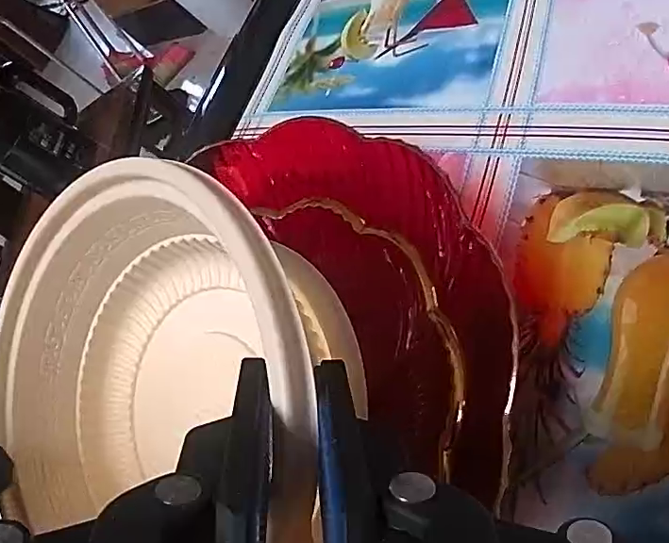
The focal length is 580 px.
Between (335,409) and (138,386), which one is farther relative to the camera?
(138,386)

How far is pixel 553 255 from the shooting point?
0.18 meters

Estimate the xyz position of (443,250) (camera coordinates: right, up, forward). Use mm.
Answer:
(30, 6, 161)

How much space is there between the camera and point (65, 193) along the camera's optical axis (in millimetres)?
169

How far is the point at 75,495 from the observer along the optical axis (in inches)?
6.99

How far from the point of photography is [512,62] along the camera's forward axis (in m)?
0.22

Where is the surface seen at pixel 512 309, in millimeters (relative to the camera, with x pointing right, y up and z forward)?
(45, -10, 141)

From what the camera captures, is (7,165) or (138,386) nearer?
(138,386)

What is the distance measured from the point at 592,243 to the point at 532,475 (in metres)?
0.07

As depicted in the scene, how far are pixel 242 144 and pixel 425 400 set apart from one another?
0.12 metres

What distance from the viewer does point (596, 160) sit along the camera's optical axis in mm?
180

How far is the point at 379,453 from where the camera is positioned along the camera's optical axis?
9.2cm

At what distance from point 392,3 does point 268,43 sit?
84 mm

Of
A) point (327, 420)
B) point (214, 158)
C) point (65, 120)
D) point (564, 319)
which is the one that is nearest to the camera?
point (327, 420)

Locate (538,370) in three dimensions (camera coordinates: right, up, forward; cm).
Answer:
(6.1, -3.0, 16.5)

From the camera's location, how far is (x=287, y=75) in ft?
0.98

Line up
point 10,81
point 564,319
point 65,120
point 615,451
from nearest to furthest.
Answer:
1. point 615,451
2. point 564,319
3. point 10,81
4. point 65,120

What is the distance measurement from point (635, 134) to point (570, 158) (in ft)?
0.08

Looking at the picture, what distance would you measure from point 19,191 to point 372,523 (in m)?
1.25

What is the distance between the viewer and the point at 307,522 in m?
0.10

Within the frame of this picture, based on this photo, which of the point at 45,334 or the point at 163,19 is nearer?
the point at 45,334

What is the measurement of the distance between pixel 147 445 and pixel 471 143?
160 mm

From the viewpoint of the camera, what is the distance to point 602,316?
160 mm
